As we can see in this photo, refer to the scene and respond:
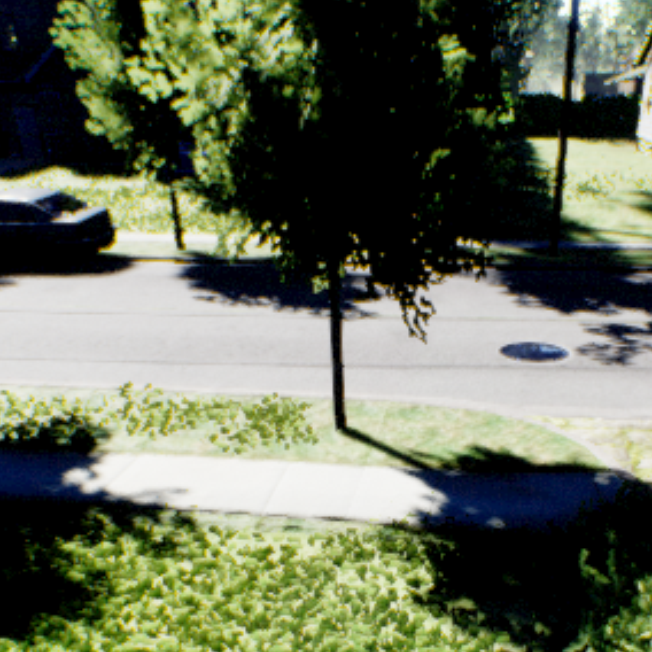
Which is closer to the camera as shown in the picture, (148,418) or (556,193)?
(148,418)

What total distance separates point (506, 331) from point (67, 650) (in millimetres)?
9566

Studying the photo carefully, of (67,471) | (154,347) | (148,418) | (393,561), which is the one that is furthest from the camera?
(154,347)

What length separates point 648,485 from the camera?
728 centimetres

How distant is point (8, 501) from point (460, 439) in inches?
193

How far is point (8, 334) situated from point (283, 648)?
34.9ft

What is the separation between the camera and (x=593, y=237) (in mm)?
21459

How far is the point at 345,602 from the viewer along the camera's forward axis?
18.1 feet

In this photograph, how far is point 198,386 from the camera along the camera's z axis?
432 inches

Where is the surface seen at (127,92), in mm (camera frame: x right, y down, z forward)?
(-4339, -4999, 18497)

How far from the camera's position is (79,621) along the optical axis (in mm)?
5451

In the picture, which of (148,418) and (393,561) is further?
(148,418)

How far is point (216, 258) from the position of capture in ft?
63.9

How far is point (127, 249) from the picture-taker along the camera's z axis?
21.0m

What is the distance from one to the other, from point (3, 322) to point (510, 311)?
955 cm

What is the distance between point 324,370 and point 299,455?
10.5ft

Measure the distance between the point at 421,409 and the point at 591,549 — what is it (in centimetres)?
400

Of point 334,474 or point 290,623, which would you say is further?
point 334,474

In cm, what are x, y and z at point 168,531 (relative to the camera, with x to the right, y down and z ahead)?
(-149, 198, 695)

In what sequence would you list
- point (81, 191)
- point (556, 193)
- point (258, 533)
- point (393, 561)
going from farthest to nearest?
point (81, 191) → point (556, 193) → point (258, 533) → point (393, 561)

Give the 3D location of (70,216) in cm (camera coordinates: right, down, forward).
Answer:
(-599, -238, 1913)

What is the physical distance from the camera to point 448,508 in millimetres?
6992

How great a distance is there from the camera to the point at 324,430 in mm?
8969
